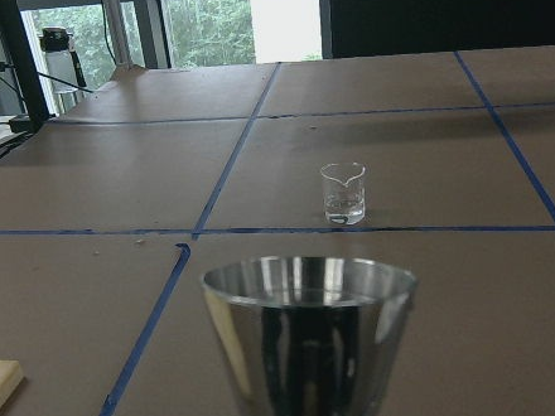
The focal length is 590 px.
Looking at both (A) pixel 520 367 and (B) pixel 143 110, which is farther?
(B) pixel 143 110

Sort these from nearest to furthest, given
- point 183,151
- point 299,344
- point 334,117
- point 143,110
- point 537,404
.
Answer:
point 299,344
point 537,404
point 183,151
point 334,117
point 143,110

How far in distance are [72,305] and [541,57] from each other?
1068 mm

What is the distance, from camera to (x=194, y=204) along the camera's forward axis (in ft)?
2.460

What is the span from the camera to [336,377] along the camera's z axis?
18.2cm

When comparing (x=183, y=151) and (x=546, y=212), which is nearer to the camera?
(x=546, y=212)

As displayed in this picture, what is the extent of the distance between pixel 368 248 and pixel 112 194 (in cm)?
37.2

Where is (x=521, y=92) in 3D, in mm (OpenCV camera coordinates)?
(424, -201, 1024)

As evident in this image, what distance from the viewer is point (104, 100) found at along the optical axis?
122.9 centimetres

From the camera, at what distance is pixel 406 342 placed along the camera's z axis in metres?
0.489

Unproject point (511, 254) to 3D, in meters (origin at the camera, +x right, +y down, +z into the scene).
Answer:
(0.232, 0.045, 0.590)

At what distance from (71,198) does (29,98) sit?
47.4cm

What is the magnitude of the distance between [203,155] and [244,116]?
18.2cm

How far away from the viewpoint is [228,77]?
1307 mm

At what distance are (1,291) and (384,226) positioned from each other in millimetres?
414

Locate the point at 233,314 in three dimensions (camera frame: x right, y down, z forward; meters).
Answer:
(-0.014, 0.033, 0.184)

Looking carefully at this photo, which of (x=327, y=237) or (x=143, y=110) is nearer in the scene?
(x=327, y=237)

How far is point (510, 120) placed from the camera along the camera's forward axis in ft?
2.992

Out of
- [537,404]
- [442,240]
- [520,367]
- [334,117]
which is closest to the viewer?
[537,404]

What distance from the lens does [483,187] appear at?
72.3cm

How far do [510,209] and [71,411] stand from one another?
49.6cm

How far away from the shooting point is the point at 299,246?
0.638 meters

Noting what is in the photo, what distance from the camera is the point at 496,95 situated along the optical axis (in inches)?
40.24
